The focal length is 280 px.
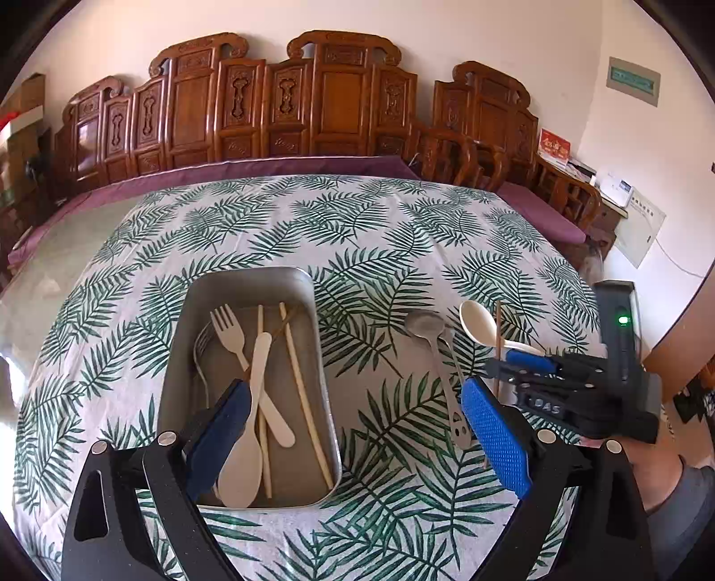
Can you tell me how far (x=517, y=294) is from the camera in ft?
1.193

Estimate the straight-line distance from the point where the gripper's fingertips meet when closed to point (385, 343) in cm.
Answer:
14.9

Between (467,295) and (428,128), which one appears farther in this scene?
(428,128)

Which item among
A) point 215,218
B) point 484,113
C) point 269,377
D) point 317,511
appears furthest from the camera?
point 484,113

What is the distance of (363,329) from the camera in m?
0.286

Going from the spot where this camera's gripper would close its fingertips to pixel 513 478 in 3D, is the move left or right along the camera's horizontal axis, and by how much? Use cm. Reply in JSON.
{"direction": "right", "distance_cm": 4.9}

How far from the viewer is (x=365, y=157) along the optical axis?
110.4 centimetres

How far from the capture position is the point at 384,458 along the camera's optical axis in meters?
0.194

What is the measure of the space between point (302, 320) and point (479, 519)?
0.253m

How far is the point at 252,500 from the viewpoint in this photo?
14.9cm

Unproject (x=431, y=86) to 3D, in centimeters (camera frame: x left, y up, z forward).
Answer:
(-36.7, 107.7, 100.7)

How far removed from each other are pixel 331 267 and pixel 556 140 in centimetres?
178.8

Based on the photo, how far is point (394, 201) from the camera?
528 millimetres

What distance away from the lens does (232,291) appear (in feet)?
0.850

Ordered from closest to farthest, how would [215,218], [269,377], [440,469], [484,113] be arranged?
[440,469] < [269,377] < [215,218] < [484,113]

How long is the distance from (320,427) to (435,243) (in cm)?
33.8

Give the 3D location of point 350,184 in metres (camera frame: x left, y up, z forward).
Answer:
(0.015, 0.266, 0.570)

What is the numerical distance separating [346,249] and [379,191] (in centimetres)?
25.4

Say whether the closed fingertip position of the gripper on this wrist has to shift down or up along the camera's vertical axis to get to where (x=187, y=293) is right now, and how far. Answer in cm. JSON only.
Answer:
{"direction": "up", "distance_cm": 4.4}

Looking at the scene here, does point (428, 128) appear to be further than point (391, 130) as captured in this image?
No

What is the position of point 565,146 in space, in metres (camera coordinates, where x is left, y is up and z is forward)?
(-1.328, 1.004, 1.152)

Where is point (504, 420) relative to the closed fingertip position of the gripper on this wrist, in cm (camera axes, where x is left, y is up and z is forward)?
(-5.1, -0.6, -5.1)

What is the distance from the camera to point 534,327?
12.51 inches

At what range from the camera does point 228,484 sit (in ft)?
0.497

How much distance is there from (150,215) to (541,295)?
742 millimetres

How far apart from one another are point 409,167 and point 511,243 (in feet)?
2.520

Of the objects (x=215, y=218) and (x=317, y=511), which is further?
(x=215, y=218)
